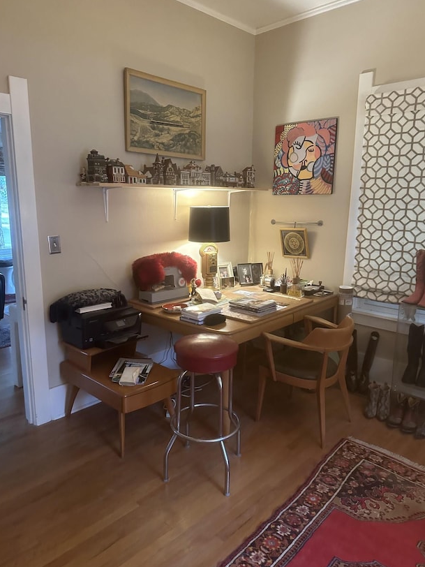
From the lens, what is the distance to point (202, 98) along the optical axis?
3.25m

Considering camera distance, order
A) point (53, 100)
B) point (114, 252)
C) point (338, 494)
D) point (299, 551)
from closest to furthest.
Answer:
point (299, 551), point (338, 494), point (53, 100), point (114, 252)

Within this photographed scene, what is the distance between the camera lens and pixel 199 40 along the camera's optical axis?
10.4 ft

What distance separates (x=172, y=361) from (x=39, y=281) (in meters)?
1.34

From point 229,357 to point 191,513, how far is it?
0.74 m

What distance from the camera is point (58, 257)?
2599 mm

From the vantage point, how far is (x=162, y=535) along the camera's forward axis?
71.2 inches

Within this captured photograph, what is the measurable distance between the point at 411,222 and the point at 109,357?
7.44 feet

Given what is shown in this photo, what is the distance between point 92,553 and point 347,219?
2700 millimetres

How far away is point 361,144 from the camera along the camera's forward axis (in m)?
3.06

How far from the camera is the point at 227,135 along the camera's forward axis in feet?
11.7

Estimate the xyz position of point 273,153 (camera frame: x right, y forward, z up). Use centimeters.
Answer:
(54, 362, 114)

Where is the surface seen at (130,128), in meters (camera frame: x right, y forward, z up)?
(-0.56, 2.81, 1.06)

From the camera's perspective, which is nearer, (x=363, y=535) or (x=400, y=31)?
(x=363, y=535)

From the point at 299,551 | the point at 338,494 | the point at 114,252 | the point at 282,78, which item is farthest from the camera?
the point at 282,78

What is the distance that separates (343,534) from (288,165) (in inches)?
106

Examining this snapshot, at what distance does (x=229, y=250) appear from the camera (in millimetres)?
3740

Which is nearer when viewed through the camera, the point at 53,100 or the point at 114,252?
the point at 53,100

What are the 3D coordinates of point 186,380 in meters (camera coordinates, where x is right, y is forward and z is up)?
(-0.20, 3.27, -0.77)

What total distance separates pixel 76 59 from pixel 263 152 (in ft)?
5.81

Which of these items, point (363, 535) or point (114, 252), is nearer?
point (363, 535)

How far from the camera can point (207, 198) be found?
3.47 m

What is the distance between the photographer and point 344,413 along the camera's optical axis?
2844 millimetres
